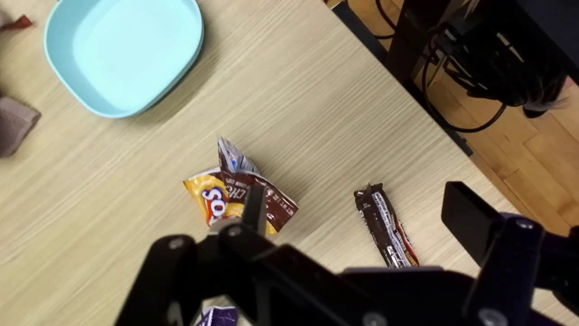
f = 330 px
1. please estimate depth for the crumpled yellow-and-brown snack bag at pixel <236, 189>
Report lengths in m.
0.341
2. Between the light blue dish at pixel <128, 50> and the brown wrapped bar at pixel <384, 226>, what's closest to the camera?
brown wrapped bar
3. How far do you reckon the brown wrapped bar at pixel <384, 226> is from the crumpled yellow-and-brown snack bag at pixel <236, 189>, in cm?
16.1
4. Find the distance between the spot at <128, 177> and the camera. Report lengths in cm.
41.3
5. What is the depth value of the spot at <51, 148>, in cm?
43.2
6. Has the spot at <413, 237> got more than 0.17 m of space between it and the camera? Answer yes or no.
yes
